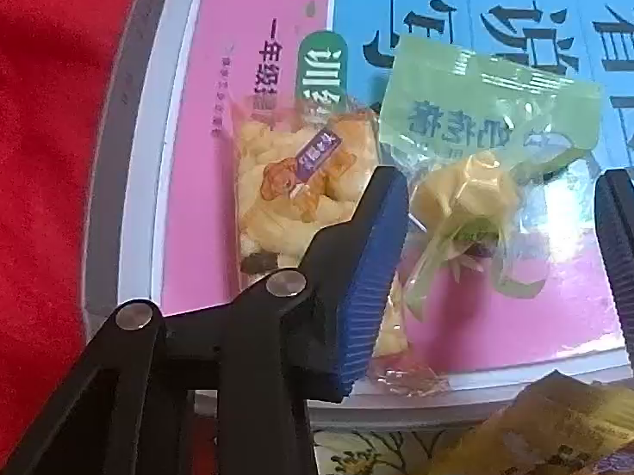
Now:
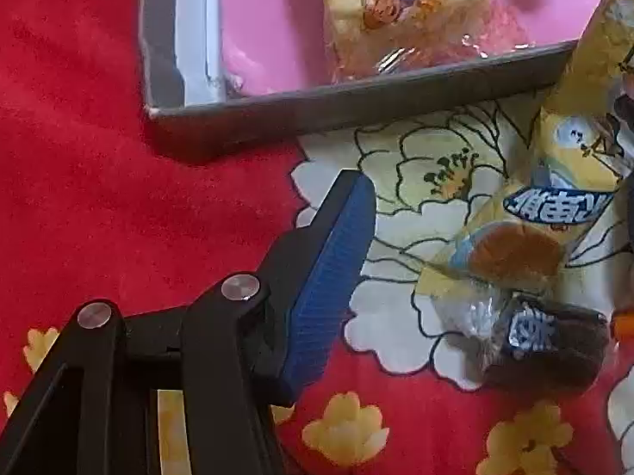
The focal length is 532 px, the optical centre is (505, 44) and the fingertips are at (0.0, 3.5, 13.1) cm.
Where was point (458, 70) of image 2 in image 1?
[366, 407]
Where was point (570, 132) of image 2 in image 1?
out of view
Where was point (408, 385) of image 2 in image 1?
out of view
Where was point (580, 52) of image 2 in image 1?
[477, 437]
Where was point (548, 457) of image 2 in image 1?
out of view
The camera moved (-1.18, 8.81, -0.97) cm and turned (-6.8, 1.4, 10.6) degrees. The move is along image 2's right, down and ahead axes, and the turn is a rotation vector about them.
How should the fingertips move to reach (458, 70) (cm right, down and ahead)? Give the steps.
Same point in image 1: (366, 407)
Lens distortion: too large to triangulate
Depth ≈ 13.3 cm
Right of the camera = (x - centre x) · depth / focal length = (458 - 505) · 13.3 / 532 = -1.2 cm
Down from the camera = (y - centre y) · depth / focal length = (70 - 44) · 13.3 / 532 = 0.7 cm
From the fingertips = (right, down, depth) - fingertips = (-1.2, 0.7, 13.3) - (0.0, 3.5, 13.1) = (-1.2, -2.8, 0.2) cm
Is that point where the fingertips would close? no
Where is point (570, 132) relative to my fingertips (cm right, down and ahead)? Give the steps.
Same point in image 1: out of view, so can't triangulate
Depth ≈ 13.4 cm
Right of the camera = (x - centre x) · depth / focal length = (570 - 505) · 13.4 / 532 = 1.6 cm
Down from the camera = (y - centre y) · depth / focal length = (132 - 44) · 13.4 / 532 = 2.2 cm
From the fingertips = (right, down, depth) - fingertips = (1.6, 2.2, 13.4) - (0.0, 3.5, 13.1) = (1.6, -1.3, 0.3) cm
Is that point where the fingertips would close? maybe
